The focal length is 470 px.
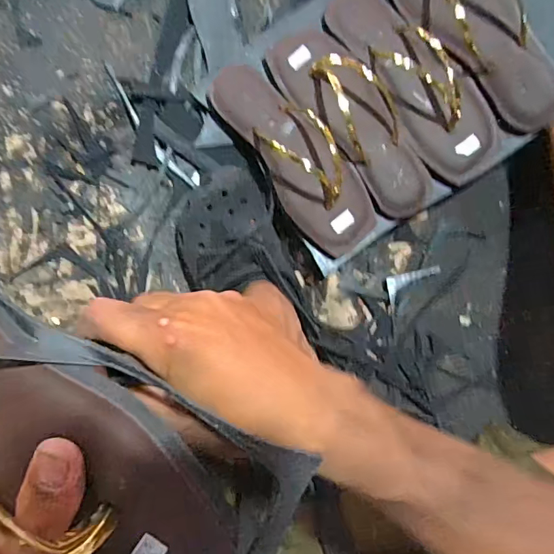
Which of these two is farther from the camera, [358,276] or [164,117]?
[358,276]

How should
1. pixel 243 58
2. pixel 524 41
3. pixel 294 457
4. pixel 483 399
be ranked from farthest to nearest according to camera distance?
1. pixel 483 399
2. pixel 243 58
3. pixel 524 41
4. pixel 294 457

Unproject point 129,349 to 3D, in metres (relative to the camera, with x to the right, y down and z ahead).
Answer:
(-0.071, 0.035, 0.225)

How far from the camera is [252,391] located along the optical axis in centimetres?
23.2

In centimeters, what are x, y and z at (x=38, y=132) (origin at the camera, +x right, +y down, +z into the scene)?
(-25.8, -15.7, 49.4)

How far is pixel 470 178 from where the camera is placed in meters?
0.524

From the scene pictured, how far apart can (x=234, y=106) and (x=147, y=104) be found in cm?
9.7

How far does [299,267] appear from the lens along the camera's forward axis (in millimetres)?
566

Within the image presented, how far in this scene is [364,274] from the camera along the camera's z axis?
57.4 centimetres

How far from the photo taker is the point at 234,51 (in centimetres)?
52.9

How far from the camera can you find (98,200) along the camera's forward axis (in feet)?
1.697

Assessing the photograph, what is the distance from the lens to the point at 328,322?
22.22 inches

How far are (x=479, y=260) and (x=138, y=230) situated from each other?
0.403m

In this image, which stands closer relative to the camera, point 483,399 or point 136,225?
point 136,225

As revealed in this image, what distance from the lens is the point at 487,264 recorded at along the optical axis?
0.585 m

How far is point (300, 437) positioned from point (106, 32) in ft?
1.582

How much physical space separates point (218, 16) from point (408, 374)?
468 millimetres

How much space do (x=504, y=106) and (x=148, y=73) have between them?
1.237 feet

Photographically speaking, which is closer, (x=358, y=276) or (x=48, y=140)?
(x=48, y=140)

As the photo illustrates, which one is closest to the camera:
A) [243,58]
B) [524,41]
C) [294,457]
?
[294,457]

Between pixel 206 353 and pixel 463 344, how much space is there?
45.5 centimetres

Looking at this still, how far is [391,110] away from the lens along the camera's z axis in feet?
1.683

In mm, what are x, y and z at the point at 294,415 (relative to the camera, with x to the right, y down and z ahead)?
(9, 68, 235)
